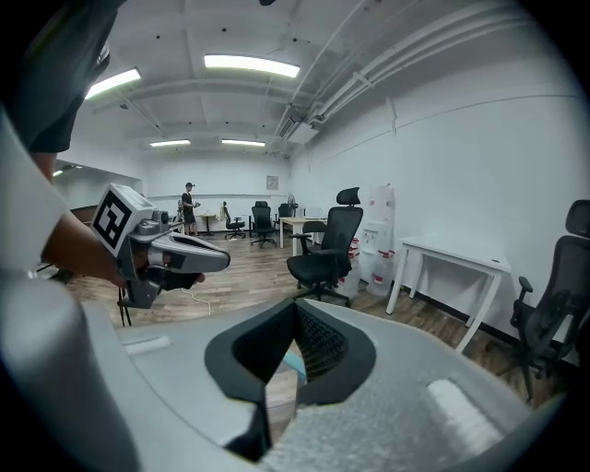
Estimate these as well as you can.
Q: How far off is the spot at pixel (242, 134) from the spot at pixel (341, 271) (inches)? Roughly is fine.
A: about 165 in
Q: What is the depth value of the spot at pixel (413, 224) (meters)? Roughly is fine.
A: about 1.32 m
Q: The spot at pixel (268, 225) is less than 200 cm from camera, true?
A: no
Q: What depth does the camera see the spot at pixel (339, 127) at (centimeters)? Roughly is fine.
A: about 233 cm
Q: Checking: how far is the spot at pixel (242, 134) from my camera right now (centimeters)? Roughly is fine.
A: about 328 cm
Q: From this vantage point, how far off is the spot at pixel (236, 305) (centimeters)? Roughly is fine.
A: about 127 cm
